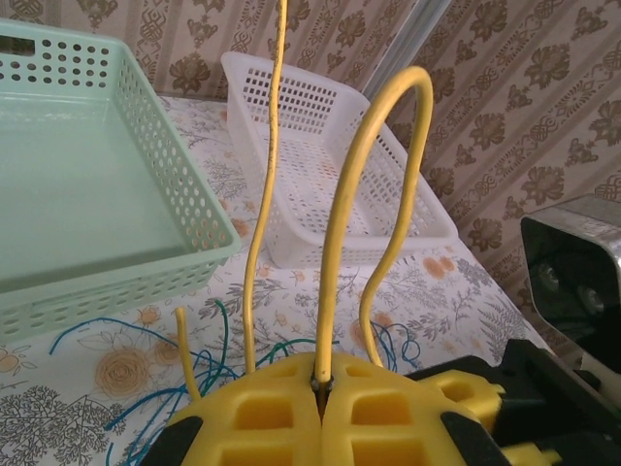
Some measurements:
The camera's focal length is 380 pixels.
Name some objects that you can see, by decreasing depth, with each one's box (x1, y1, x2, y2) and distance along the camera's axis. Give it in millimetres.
1. white plastic basket: [222, 52, 457, 268]; 662 mm
2. green plastic basket: [0, 20, 240, 344]; 393 mm

